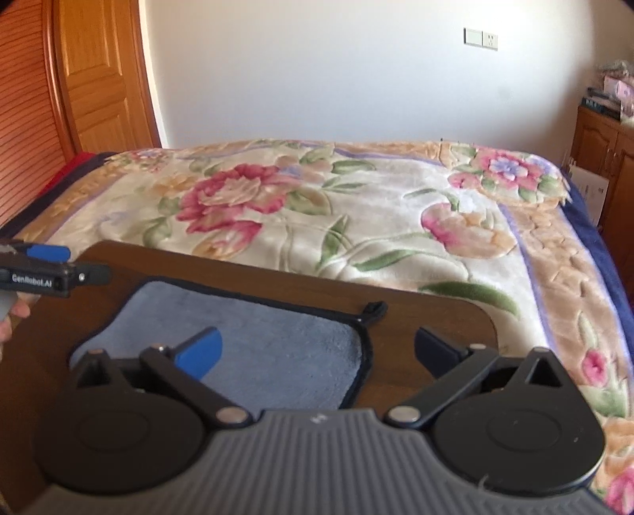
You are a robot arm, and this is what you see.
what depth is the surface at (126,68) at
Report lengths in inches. About 47.4 in from the camera.
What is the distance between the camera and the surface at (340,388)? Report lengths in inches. 8.9 in from the camera.
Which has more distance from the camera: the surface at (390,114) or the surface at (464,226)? Probably the surface at (390,114).
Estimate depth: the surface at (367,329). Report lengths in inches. 11.2 in from the camera.
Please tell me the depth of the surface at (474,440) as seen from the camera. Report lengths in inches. The surface at (474,440) sits about 1.7 in away.
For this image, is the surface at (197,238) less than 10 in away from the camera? No.
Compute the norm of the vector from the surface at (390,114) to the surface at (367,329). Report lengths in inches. Approximately 51.6 in.
